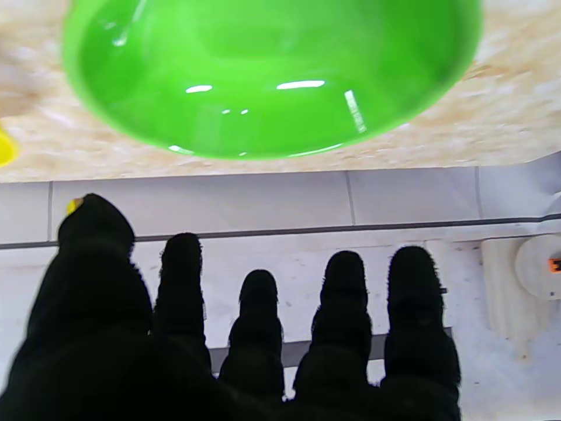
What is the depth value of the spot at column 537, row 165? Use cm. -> The depth is 55.3 cm.
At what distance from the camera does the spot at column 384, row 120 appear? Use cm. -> Its depth is about 20.1 cm.
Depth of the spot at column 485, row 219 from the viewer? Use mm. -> 564 mm or so.
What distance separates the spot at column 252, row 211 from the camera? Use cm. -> About 51.1 cm from the camera.
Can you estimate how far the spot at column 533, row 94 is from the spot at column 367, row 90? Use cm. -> About 19.0 cm apart.
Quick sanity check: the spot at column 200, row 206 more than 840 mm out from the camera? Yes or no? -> No.
